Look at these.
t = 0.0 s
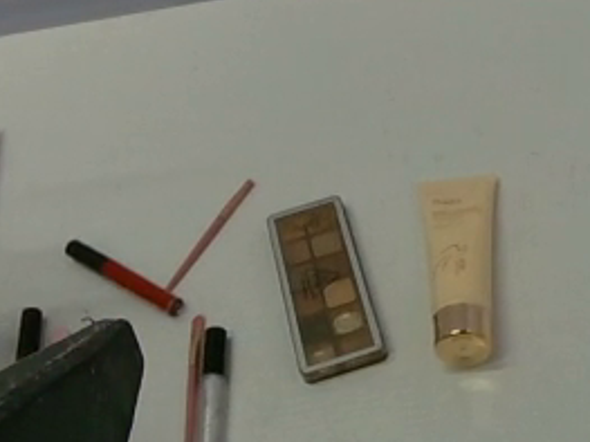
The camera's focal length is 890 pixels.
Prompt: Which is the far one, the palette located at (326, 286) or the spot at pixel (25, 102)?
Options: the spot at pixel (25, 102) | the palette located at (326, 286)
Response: the spot at pixel (25, 102)

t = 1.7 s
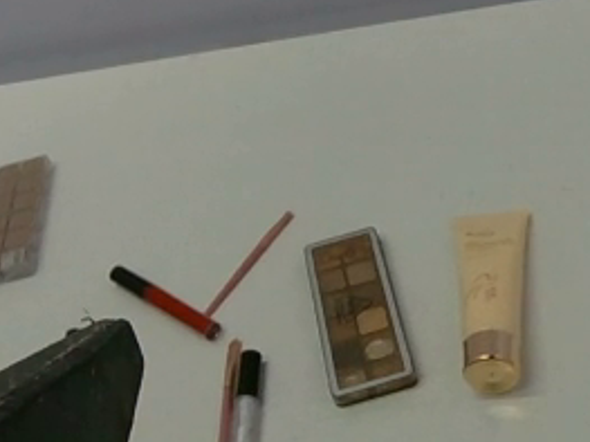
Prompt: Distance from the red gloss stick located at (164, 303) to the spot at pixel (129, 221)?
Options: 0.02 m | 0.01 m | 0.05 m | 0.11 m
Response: 0.11 m

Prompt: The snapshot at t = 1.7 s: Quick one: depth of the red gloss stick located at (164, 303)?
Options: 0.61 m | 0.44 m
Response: 0.61 m

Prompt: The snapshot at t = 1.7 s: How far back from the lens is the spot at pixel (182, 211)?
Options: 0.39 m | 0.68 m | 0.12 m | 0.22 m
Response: 0.68 m

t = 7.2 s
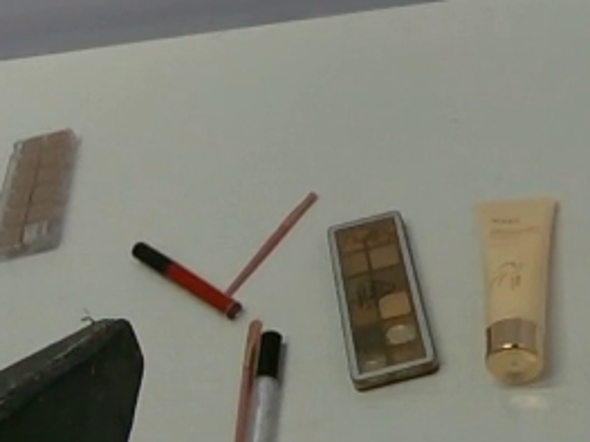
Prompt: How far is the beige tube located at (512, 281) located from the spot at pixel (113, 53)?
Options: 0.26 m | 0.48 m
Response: 0.48 m

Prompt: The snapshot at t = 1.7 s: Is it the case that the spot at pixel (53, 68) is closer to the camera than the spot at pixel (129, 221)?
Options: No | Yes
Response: No

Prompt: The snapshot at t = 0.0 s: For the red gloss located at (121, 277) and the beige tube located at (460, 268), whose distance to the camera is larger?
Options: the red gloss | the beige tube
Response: the red gloss

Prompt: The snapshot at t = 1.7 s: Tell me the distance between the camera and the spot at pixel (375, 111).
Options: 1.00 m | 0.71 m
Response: 0.71 m

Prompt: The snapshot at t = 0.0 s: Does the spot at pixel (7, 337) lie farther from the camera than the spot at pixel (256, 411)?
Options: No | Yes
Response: Yes

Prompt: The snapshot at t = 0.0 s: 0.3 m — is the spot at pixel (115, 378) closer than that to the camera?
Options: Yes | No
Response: Yes

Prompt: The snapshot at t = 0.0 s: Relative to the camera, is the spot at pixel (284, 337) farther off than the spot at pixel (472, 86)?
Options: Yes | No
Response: No

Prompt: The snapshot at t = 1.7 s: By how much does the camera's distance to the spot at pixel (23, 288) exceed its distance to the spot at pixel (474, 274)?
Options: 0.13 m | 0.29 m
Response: 0.13 m

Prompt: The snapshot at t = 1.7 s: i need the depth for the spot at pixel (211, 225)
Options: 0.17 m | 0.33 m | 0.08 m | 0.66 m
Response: 0.66 m

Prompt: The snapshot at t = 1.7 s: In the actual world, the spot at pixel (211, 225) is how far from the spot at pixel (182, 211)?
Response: 0.03 m

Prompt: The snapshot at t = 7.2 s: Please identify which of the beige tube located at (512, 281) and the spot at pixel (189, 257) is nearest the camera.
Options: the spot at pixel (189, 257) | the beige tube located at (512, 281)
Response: the beige tube located at (512, 281)

